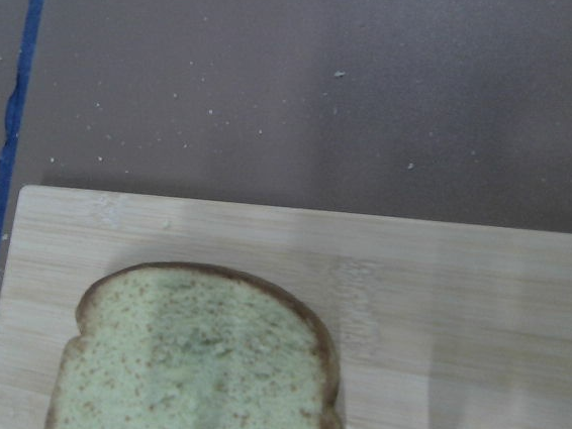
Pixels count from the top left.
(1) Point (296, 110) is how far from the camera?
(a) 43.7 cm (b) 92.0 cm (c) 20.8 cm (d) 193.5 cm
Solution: c
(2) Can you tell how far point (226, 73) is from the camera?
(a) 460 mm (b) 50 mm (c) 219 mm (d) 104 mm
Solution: c
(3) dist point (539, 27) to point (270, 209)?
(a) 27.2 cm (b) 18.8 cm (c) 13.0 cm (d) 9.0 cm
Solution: c
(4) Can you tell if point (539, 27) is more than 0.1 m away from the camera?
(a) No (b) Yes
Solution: b
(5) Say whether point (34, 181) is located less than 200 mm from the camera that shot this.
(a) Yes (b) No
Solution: b
